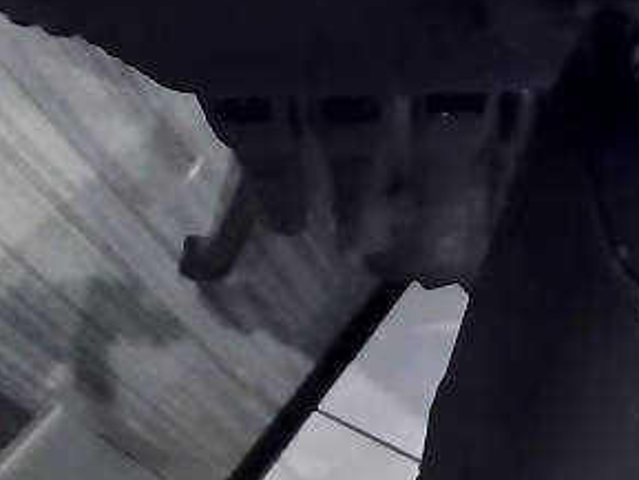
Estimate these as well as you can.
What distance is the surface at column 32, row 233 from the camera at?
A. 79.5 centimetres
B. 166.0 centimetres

A

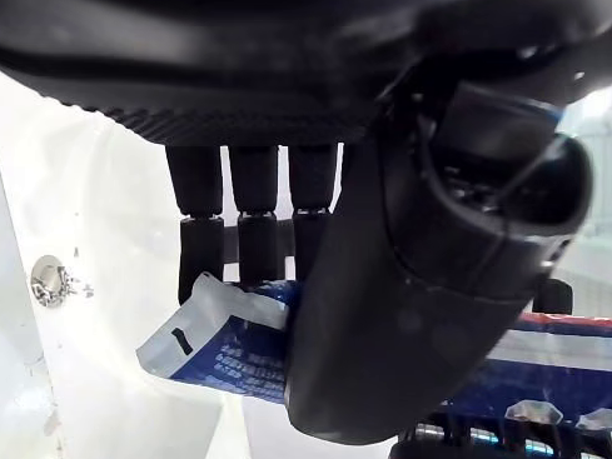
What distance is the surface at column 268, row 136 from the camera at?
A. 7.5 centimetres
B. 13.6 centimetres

A

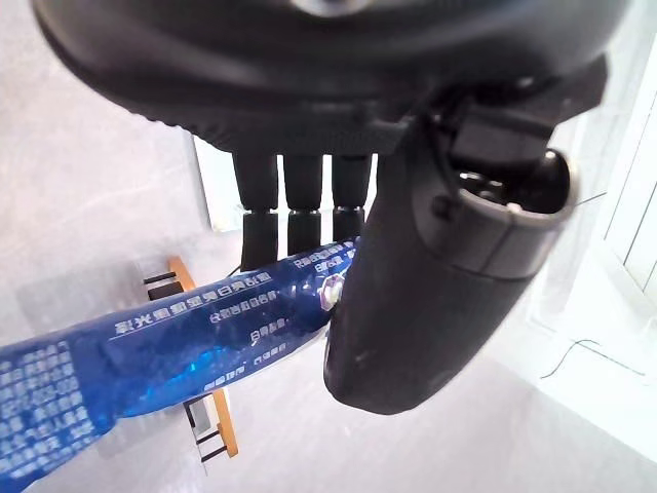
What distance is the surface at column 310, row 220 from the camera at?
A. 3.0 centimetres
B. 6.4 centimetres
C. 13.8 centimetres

C

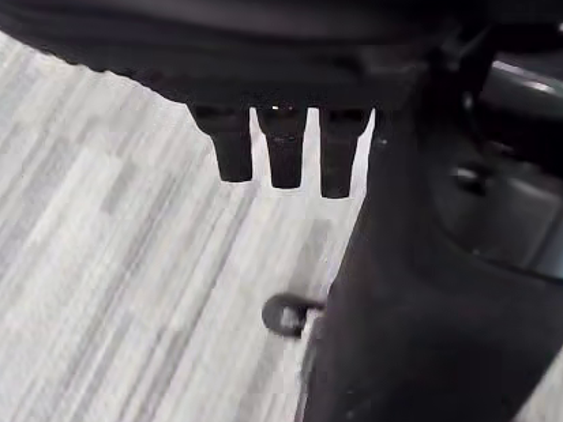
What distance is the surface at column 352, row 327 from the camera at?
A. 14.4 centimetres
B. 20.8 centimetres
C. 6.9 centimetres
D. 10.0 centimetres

D

